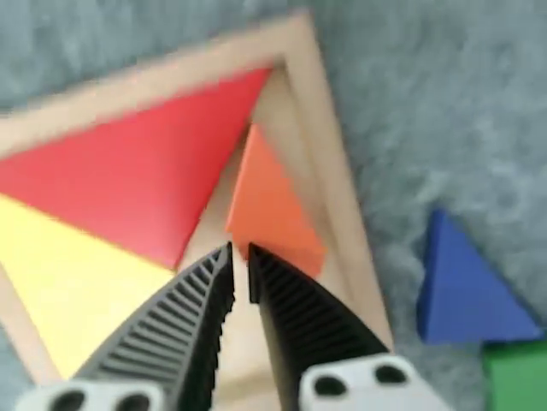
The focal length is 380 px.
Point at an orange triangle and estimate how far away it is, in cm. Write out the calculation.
Location: (272, 210)
Endpoints: (227, 229), (295, 195)
Apparent size = sqrt((295 - 227)**2 + (229 - 195)**2) = 76 px
Physical size ~ 2.4 cm
Distance = focal length * physical size / apparent size = 380 * 2.4 / 76 = 12.0 cm
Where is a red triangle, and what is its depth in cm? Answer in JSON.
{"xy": [138, 175], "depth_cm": 11.6}
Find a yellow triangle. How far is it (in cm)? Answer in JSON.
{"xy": [78, 287], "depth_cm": 12.3}
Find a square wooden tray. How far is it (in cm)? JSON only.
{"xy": [318, 128], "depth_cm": 11.8}
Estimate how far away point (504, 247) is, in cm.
14.1
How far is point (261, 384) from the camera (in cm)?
14.1
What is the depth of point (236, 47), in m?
0.110
